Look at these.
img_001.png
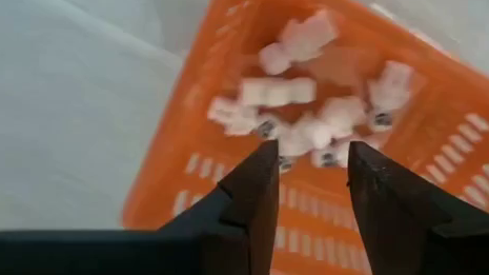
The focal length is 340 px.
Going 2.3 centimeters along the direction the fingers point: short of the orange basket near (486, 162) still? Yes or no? Yes
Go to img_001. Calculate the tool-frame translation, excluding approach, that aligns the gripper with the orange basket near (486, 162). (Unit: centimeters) 8.5 centimeters right, 2.9 centimeters down
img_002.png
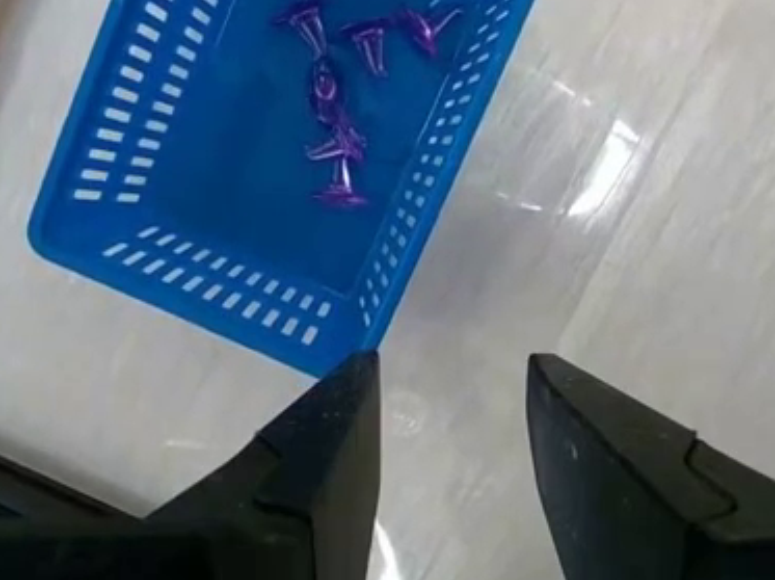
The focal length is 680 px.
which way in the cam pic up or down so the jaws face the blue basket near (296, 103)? Up
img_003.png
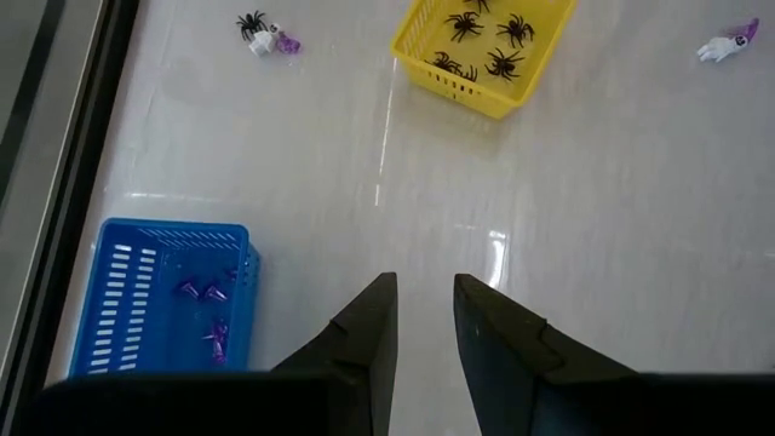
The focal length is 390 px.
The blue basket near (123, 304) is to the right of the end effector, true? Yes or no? No
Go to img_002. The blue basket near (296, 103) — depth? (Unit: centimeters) 24.9 centimeters
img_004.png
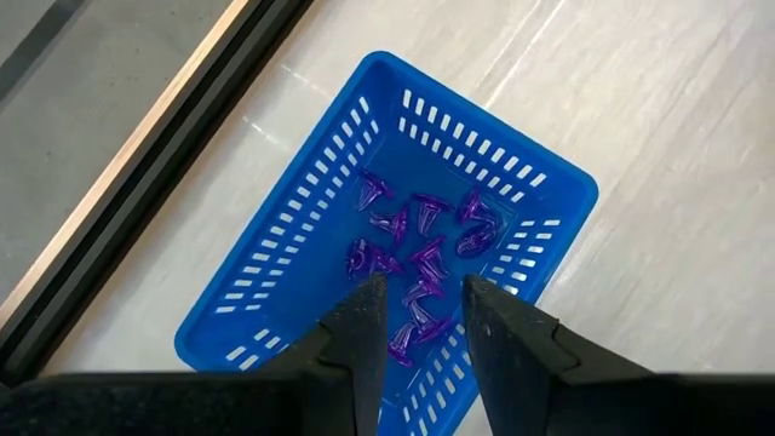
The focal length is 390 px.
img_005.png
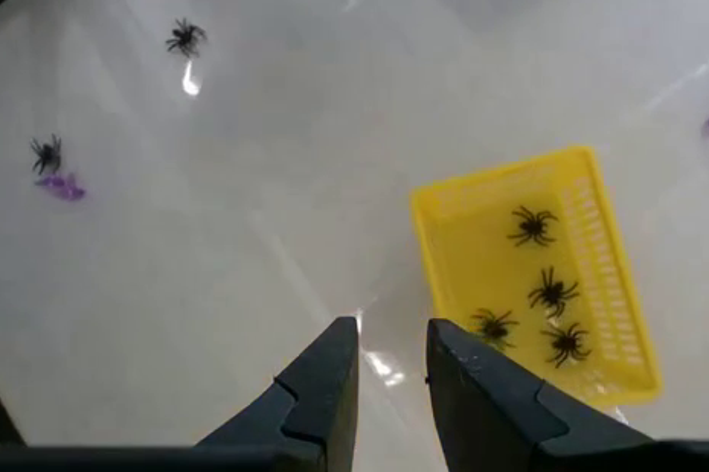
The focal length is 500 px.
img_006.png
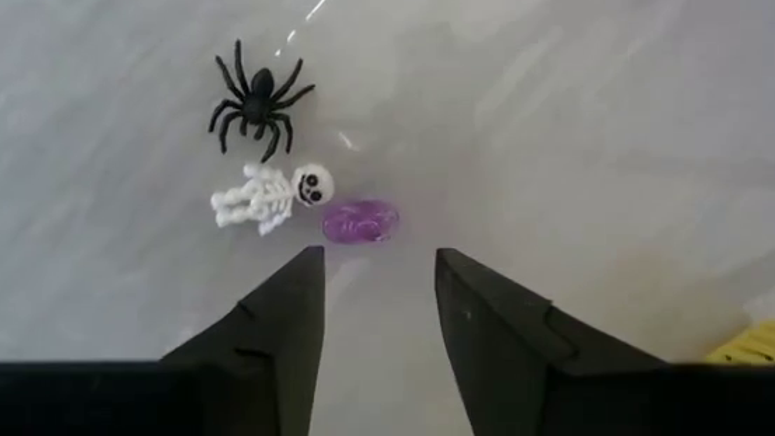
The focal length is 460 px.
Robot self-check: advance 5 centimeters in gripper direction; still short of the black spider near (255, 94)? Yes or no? No
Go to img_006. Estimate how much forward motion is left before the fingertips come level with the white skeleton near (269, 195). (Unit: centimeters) 2.3 centimeters
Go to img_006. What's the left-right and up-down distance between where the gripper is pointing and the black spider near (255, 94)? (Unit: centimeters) 3.4 centimeters left, 3.6 centimeters up
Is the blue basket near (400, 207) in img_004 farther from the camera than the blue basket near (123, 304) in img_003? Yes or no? No
